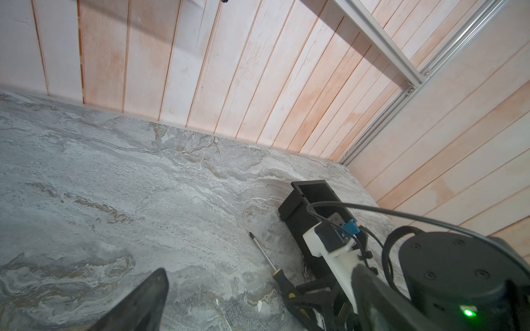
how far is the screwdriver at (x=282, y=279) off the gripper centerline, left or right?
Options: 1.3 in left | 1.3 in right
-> 1.3 in right
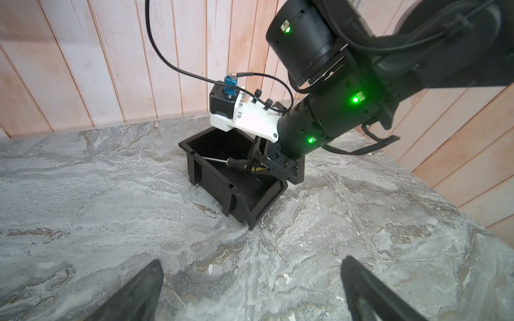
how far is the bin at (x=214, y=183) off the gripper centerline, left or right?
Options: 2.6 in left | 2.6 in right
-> 2.6 in left
